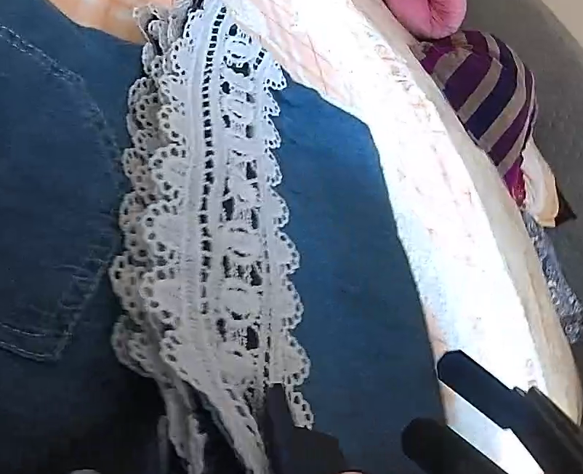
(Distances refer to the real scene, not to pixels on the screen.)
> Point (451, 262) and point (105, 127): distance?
~31.7 centimetres
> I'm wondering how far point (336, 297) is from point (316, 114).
~12.0 centimetres
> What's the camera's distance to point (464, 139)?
~90.0 centimetres
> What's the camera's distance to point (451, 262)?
~37.1 centimetres
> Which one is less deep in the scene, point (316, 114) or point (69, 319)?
point (69, 319)
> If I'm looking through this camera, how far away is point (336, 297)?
~18.7 centimetres
